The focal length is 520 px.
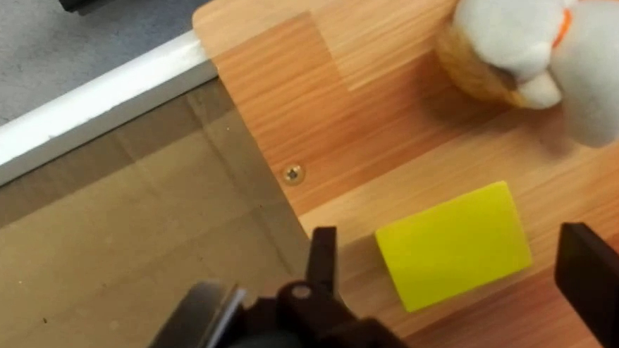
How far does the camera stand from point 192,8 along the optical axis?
0.721 m

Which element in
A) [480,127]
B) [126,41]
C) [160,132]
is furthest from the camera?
[126,41]

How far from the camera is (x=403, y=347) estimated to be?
91 millimetres

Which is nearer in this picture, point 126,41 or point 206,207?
point 206,207

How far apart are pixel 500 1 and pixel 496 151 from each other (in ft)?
0.173

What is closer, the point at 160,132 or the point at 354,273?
the point at 354,273

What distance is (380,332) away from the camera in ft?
0.313

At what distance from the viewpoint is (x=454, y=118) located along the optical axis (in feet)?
0.551

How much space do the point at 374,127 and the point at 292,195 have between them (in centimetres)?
3.6

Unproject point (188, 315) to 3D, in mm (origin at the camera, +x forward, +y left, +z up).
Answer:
(110, 25, -30)

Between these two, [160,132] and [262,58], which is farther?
[160,132]

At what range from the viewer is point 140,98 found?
0.206 meters

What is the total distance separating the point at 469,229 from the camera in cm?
14.9

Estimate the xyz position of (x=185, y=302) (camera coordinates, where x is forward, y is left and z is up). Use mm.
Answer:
(115, 27, -28)

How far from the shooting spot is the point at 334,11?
16.5 cm

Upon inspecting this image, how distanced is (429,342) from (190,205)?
0.482 ft

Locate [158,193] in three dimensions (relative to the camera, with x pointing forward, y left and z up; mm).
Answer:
(274, 76, -10)

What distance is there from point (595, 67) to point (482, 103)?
0.040 meters

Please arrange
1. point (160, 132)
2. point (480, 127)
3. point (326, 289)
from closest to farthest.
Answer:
point (326, 289) < point (480, 127) < point (160, 132)

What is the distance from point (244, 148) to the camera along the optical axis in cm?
26.5

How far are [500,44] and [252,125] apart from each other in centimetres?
8.1

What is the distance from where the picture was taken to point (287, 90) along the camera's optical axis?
0.170 m
